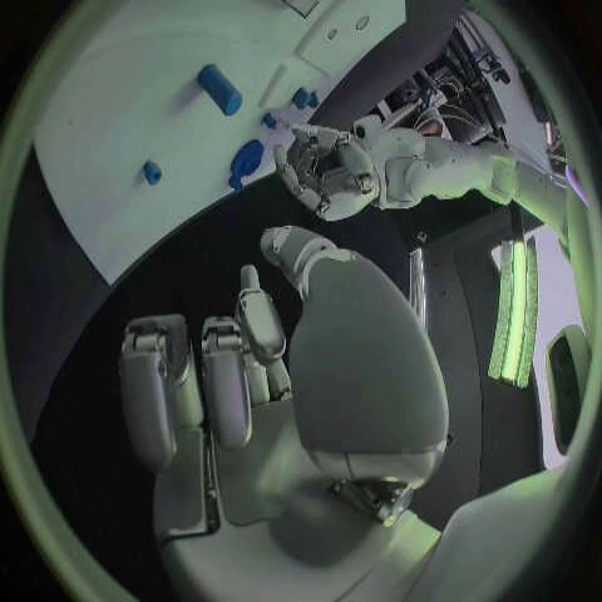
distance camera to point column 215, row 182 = 22 cm
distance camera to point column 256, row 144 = 21 cm
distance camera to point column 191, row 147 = 13 cm
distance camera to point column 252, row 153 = 22 cm
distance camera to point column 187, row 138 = 11 cm
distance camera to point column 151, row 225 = 16 cm
